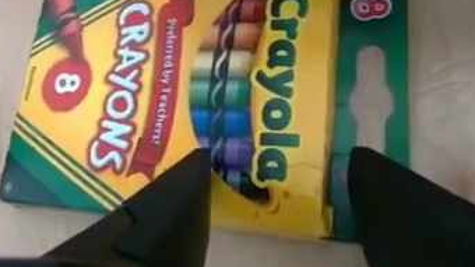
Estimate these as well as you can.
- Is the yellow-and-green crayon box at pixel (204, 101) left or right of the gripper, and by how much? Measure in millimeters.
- 18 mm to the left
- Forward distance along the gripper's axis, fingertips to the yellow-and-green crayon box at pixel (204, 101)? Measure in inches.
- 0.5 in
